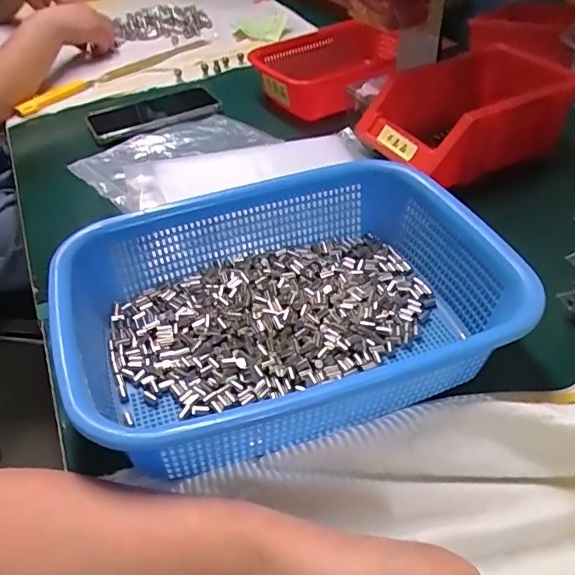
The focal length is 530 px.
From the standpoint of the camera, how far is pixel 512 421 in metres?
0.29

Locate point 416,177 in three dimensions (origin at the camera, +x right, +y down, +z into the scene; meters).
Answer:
(0.096, -0.082, 0.406)

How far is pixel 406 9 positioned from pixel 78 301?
1.276 feet

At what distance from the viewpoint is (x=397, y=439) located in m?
0.30

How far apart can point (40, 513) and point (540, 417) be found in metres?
0.26

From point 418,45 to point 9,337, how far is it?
3.686 ft

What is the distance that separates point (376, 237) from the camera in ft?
1.52

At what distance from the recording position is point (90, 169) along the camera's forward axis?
0.60m

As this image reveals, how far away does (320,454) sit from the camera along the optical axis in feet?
1.00

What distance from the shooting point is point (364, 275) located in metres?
0.42

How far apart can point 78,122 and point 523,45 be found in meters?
0.57

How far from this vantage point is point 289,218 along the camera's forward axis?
43.9 cm

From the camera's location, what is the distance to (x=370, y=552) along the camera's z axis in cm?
21.8

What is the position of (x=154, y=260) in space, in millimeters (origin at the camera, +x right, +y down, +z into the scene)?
(-104, -21, 411)

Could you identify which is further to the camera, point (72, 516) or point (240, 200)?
point (240, 200)

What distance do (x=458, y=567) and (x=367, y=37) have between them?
0.69m

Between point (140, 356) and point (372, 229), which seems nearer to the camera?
point (140, 356)

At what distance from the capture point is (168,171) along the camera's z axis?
0.53 metres

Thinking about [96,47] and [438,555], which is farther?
[96,47]

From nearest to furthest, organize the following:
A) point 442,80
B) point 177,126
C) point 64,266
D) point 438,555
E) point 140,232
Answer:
point 438,555
point 64,266
point 140,232
point 442,80
point 177,126

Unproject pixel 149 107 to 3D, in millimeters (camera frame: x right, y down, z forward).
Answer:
(-184, -239, 707)

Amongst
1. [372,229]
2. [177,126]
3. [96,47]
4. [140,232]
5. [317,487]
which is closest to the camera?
[317,487]

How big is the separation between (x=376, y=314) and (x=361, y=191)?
11.2cm
